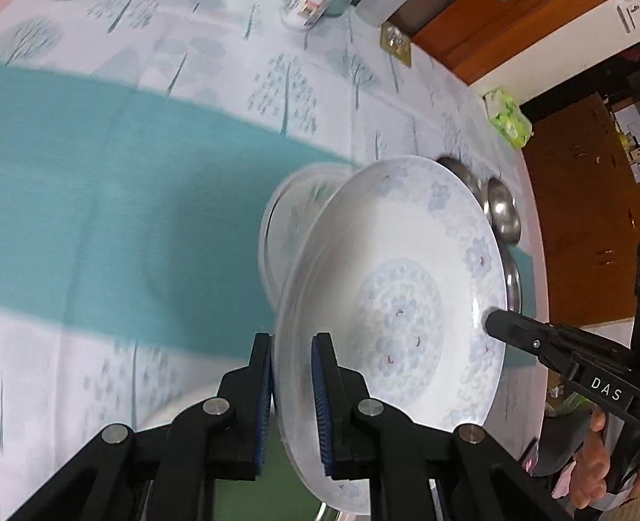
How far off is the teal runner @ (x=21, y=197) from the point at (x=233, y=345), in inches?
Roughly 8.6 in in a straight line.
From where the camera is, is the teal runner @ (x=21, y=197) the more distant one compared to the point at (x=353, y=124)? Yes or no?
no
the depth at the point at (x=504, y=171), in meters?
It's roughly 0.625 m from the lens.
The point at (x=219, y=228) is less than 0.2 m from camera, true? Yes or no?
no
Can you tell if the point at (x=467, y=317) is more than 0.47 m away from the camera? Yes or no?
no
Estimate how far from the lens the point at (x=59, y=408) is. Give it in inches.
6.6 in.
